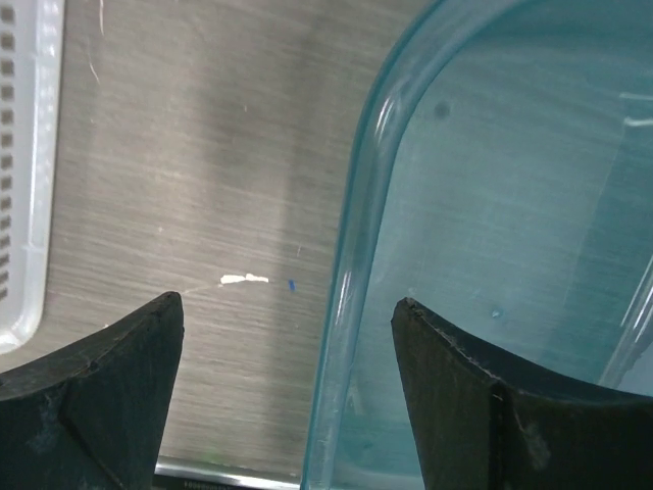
In 3D, how far are the fingertips from the large container at (540, 206) in m? Just the number.
0.181
